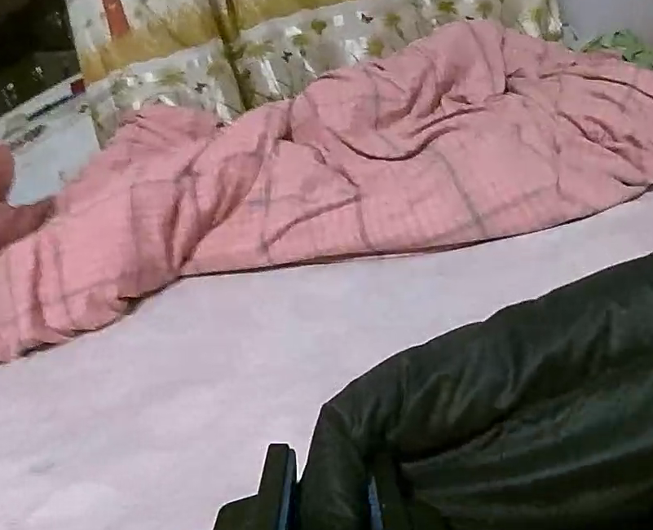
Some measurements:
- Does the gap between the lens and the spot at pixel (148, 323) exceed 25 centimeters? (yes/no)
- yes
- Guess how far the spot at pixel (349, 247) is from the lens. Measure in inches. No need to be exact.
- Close to 21 inches.
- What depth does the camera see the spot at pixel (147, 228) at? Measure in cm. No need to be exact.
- Close to 60 centimeters.
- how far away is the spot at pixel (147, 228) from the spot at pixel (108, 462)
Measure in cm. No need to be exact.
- approx 33 centimeters
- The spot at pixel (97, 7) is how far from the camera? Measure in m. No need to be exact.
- The camera is 1.00 meters from the spot at pixel (97, 7).
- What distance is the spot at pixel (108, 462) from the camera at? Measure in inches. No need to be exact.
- It's roughly 14 inches from the lens.
